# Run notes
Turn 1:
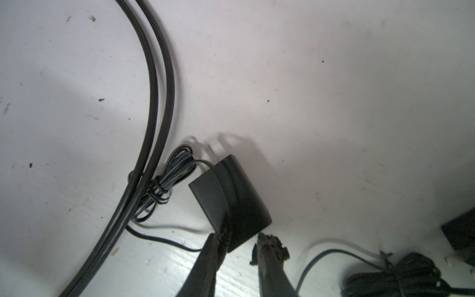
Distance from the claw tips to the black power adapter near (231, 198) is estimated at 2.4 cm.
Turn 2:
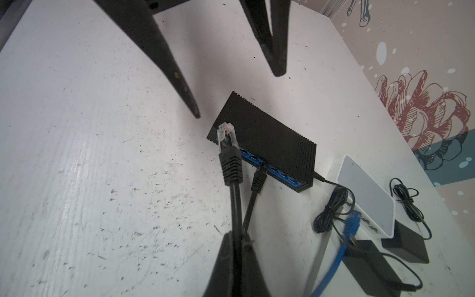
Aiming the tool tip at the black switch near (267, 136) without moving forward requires 4.2 cm right and 0.2 cm up.
